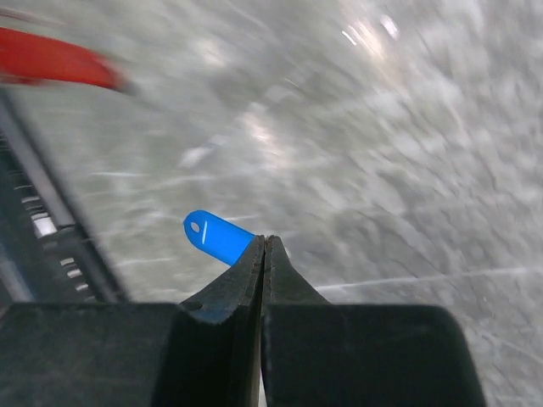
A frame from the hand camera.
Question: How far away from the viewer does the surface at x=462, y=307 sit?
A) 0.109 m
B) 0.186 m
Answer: B)

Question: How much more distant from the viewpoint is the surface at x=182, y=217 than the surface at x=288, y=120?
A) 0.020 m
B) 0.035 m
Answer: B)

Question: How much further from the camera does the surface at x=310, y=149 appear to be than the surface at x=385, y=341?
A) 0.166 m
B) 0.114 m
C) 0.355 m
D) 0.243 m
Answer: A)

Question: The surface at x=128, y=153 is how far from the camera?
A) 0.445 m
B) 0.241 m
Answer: B)

